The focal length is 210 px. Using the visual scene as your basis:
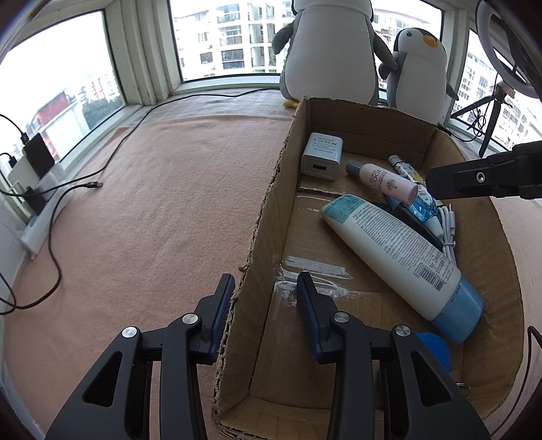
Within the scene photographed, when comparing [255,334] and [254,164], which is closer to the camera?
[255,334]

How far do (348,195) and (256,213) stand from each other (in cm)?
7.7

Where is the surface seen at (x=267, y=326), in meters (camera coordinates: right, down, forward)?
(0.000, 0.060, 0.113)

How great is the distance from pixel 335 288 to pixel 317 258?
0.082ft

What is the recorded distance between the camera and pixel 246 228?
16.4cm

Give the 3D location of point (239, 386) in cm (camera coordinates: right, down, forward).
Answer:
(-1.2, 7.2, 7.1)

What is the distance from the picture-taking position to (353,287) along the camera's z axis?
0.126 metres

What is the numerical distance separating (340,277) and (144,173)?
0.242 metres

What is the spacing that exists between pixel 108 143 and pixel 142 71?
0.682 ft

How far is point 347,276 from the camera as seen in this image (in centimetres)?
13.1

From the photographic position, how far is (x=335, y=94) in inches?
10.97

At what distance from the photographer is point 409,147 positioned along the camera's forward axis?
0.619 feet

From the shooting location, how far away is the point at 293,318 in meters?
0.116

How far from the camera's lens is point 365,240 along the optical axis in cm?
12.7

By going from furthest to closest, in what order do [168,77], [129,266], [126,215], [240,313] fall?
[168,77]
[126,215]
[129,266]
[240,313]

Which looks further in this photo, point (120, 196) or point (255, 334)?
point (120, 196)

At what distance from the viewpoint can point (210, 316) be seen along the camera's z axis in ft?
0.256

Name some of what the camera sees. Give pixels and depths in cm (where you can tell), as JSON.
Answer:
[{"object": "white charger block", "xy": [320, 157], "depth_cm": 16.9}, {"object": "tripod", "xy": [496, 109]}, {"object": "blue cap", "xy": [435, 350]}, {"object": "small pink bottle", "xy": [387, 180], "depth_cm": 14.7}, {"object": "open cardboard box", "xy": [264, 217], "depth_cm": 9.4}]
